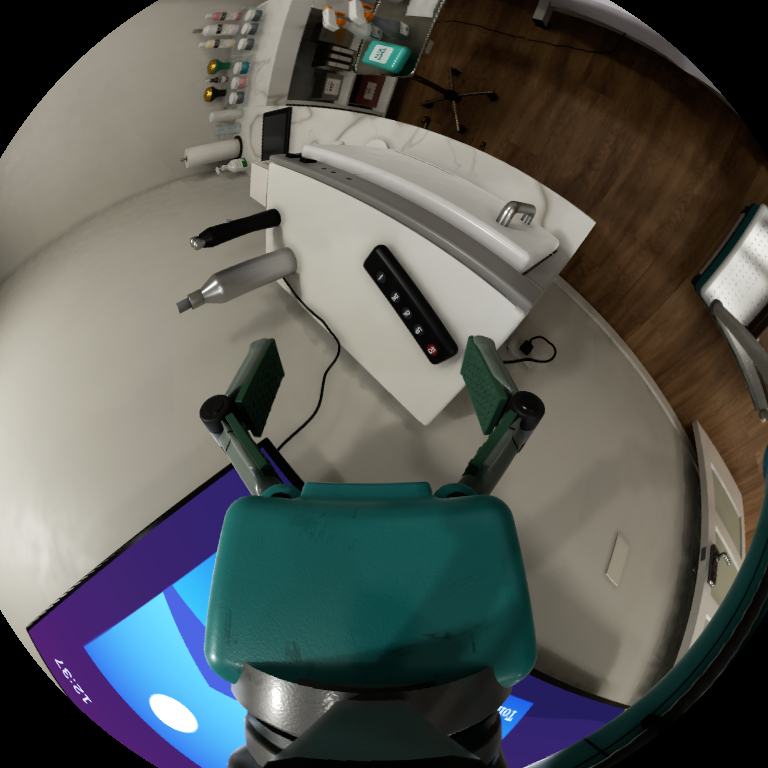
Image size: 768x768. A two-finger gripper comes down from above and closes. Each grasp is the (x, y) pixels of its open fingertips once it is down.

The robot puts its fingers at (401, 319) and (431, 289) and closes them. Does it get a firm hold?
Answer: Yes

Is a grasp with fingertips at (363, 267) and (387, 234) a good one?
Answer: No

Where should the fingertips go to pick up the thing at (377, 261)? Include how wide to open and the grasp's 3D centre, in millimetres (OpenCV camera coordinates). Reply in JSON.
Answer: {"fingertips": [[396, 320], [427, 272]], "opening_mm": 82, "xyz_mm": [30, -95, 288]}

